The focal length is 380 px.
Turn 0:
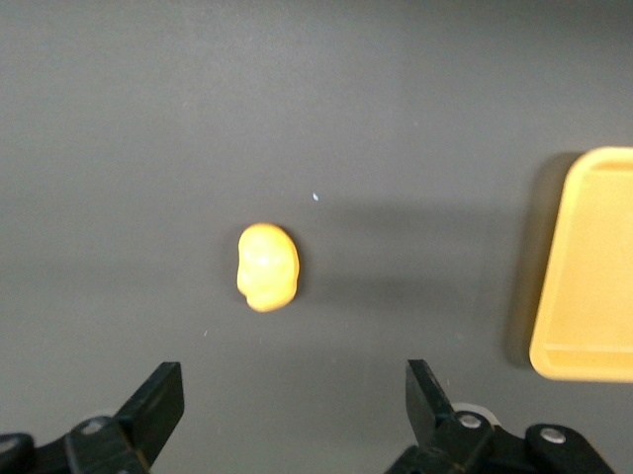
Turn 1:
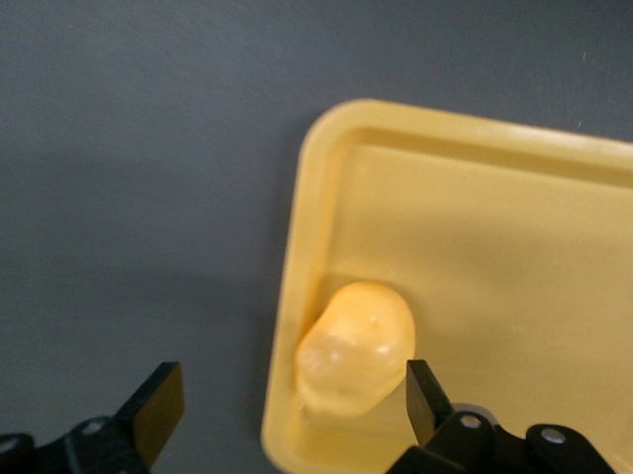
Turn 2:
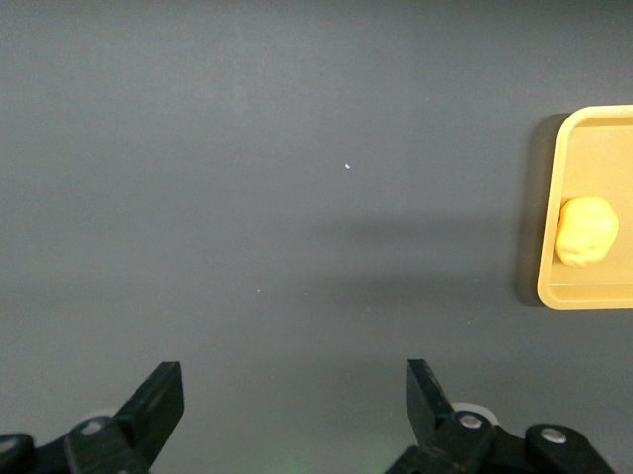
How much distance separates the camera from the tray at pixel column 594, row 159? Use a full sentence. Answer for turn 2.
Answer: The image puts the tray at pixel column 594, row 159 at a depth of 19.2in.
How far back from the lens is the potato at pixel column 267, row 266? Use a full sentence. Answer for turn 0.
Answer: Looking through the camera, the potato at pixel column 267, row 266 is about 15.3in away.
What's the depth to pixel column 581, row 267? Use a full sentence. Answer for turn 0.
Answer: The camera is separated from pixel column 581, row 267 by 16.9in.
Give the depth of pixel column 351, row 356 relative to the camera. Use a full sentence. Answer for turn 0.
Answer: Relative to the camera, pixel column 351, row 356 sits at a depth of 18.6in.
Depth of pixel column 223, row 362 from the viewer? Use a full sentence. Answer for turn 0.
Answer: Judging by eye, pixel column 223, row 362 is 18.8in from the camera.
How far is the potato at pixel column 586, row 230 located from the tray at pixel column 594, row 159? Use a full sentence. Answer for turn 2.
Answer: The segment joining the potato at pixel column 586, row 230 and the tray at pixel column 594, row 159 has a length of 3.9in.
